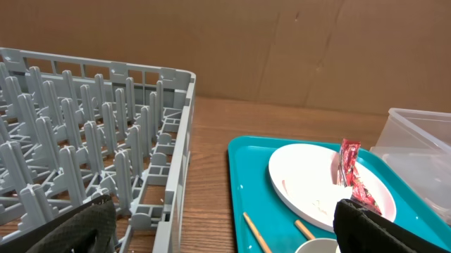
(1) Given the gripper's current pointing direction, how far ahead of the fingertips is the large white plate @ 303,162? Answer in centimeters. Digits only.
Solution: 26.5
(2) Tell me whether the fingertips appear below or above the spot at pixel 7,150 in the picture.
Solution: below
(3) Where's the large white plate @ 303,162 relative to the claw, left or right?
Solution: right
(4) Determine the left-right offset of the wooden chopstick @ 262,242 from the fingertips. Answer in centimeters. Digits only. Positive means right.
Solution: +4.2
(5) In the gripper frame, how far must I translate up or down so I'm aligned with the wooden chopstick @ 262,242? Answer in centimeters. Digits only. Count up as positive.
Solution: -16.3
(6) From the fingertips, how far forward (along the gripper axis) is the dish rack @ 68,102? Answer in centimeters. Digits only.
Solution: 22.1
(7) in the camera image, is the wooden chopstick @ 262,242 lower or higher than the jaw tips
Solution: lower
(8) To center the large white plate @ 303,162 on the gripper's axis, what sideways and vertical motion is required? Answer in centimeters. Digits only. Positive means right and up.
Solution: +13.6, -16.2
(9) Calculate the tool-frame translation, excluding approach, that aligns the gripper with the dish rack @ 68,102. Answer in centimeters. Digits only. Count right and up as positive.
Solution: -21.5, -3.4
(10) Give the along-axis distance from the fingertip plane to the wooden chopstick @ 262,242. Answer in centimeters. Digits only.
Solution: 10.6
